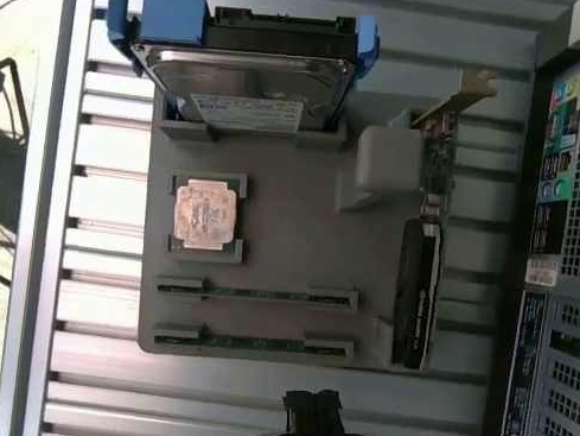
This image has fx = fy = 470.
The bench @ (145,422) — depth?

0.348 m

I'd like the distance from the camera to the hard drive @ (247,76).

0.225 m

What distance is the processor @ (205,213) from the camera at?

0.335 m

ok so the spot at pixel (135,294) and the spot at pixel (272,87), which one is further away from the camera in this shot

the spot at pixel (135,294)

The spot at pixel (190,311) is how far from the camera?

0.345 m

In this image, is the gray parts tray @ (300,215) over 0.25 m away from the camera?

yes

